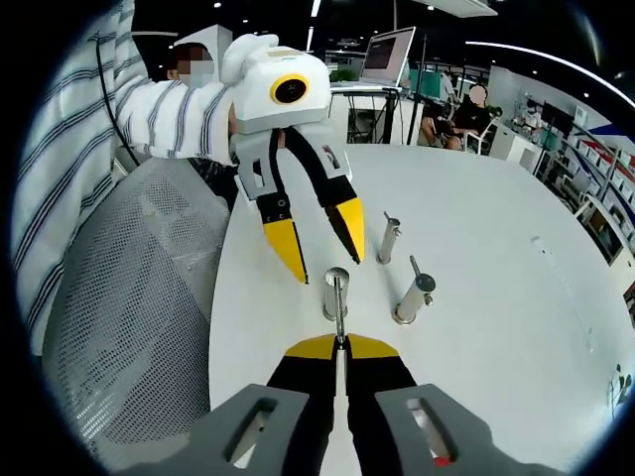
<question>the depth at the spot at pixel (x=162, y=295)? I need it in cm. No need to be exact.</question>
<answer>That's 18 cm.</answer>
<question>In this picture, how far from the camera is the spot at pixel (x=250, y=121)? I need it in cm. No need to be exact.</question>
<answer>It's about 13 cm away.</answer>
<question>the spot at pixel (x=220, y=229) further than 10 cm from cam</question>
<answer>yes</answer>
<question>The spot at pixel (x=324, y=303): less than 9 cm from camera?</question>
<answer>no</answer>
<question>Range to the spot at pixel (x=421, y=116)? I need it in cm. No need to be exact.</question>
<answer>Somewhere near 173 cm.</answer>
